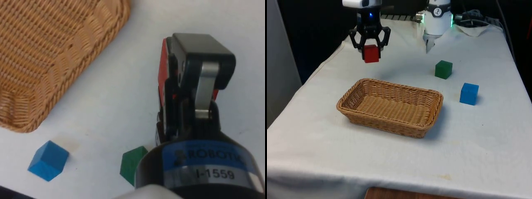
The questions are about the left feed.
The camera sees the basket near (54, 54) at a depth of 365 mm.
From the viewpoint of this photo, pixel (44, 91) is 380 mm away.
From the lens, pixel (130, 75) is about 393 mm away.
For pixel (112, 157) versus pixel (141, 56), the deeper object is pixel (112, 157).
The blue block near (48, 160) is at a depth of 474 mm.
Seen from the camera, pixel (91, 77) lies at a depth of 402 mm.
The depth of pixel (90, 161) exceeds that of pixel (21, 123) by 126 mm.
